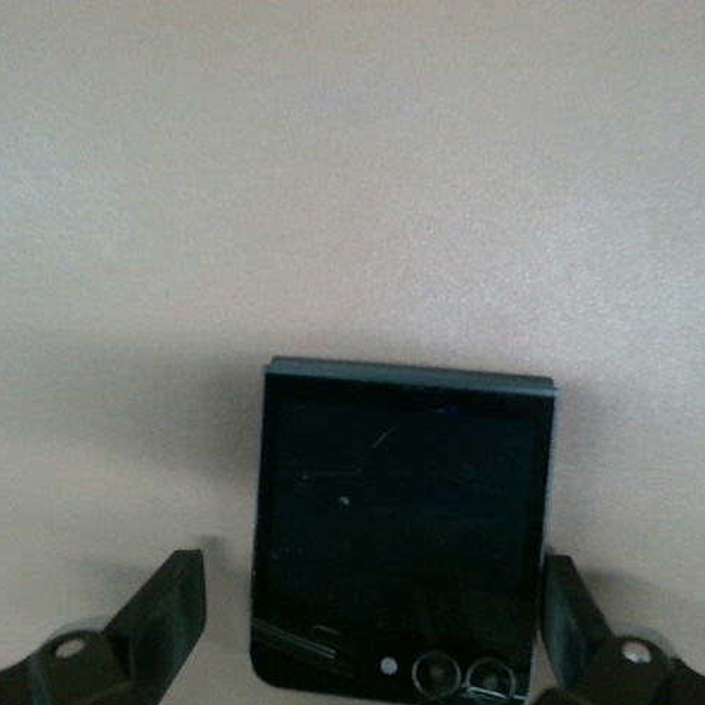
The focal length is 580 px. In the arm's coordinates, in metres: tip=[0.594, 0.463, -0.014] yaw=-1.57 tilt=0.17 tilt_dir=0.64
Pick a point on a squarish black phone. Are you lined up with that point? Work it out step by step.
Squarish black phone: pixel (402, 522)
Spot straight below the gripper: (377, 566)
Gap right in the image ≈ 0.010 m
Gap up in the image ≈ 0.020 m
Image right, in the arm's axes = (cos(yaw), sin(yaw)) = (cos(-1.57), sin(-1.57)) = (0.001, -1.000)
Image up, in the arm's axes = (-sin(yaw), cos(yaw)) = (1.000, 0.001)
Move = gap right * image right + gap up * image up = 0.010 * (0.001, -1.000) + 0.020 * (1.000, 0.001) = (0.020, -0.010) m
Target = tip + move = (0.594, 0.463) + (0.020, -0.010) = (0.614, 0.453) m
Distance to move = sqrt(0.020^2 + (-0.010)^2) = 0.022 m
Lined up (within 0.02 m)? 0.022 >= 0.02, so no
